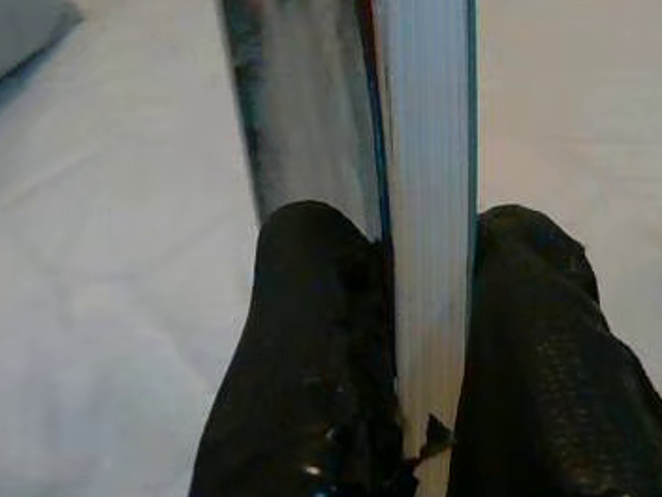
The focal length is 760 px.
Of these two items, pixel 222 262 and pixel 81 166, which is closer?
pixel 222 262

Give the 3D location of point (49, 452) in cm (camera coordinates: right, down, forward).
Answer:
(-12.1, 8.7, 34.3)

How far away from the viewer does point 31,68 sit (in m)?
0.572

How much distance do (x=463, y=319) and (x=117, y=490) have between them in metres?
0.302

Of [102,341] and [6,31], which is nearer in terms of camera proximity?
[102,341]

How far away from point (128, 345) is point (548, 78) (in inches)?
11.86

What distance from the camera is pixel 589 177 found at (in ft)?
1.323

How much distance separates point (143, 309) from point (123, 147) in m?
0.142

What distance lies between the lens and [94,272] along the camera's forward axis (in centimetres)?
39.7

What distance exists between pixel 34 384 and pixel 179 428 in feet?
0.236

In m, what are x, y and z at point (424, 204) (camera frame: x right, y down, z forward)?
(0.008, -0.004, 0.069)

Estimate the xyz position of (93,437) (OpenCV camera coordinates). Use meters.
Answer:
(-0.103, 0.082, 0.344)

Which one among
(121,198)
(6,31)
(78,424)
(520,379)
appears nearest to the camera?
(520,379)

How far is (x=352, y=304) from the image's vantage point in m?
0.071

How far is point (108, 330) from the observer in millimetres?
370

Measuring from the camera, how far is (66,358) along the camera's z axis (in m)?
0.363

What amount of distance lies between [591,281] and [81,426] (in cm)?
31.3

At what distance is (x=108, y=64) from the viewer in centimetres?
56.3

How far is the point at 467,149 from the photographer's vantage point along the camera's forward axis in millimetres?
68

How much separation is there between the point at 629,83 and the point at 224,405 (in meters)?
0.456

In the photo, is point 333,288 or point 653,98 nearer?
point 333,288

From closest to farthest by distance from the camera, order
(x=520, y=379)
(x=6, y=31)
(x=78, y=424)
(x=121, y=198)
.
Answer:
(x=520, y=379)
(x=78, y=424)
(x=121, y=198)
(x=6, y=31)

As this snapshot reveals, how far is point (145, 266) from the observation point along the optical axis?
0.394 meters
